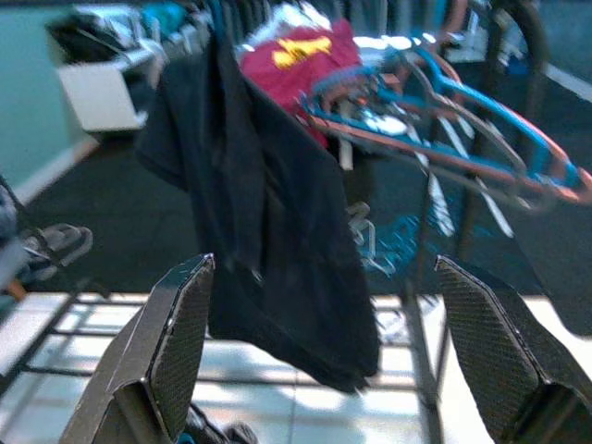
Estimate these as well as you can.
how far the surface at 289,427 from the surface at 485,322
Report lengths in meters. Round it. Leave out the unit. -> 0.89
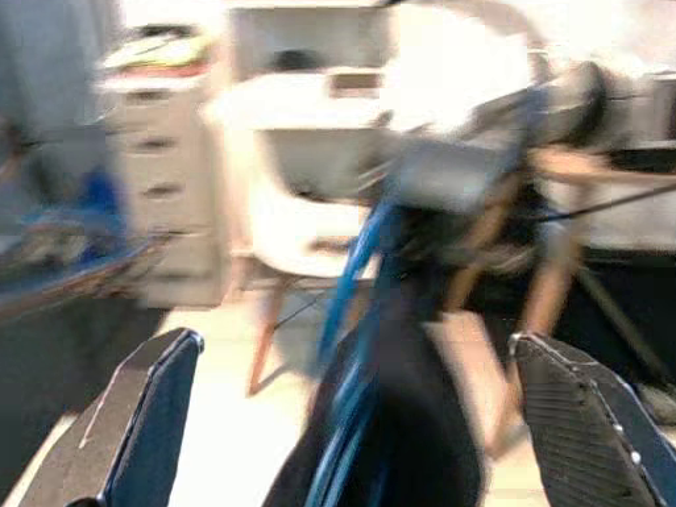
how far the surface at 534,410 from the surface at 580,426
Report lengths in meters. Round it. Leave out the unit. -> 0.02
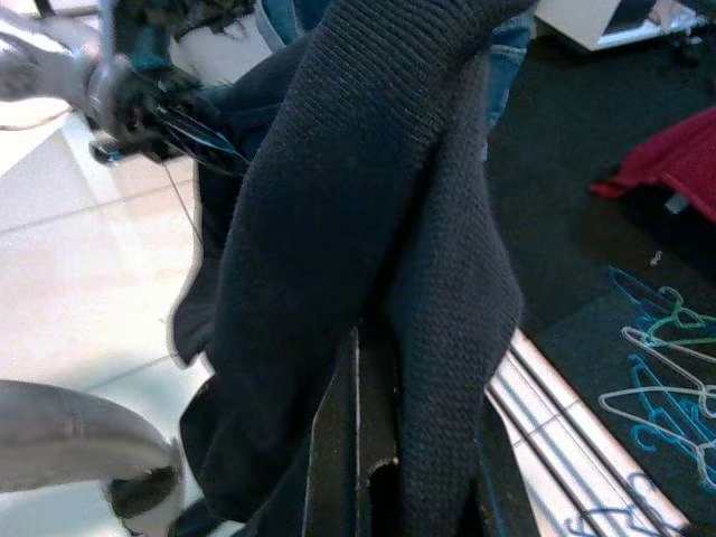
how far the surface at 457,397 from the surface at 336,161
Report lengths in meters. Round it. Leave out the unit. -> 0.05
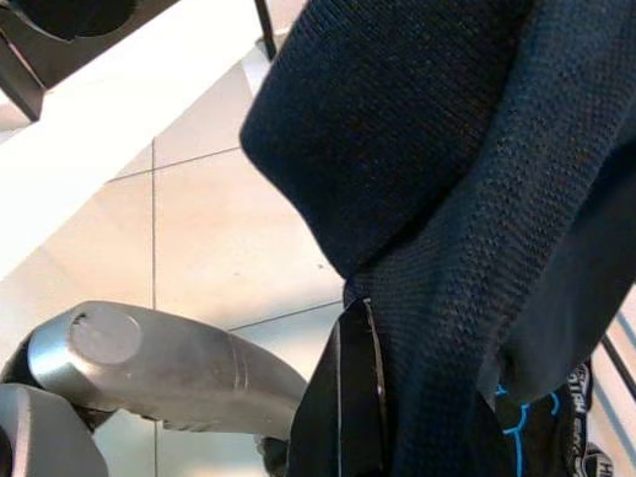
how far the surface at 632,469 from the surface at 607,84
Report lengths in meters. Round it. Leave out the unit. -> 0.90
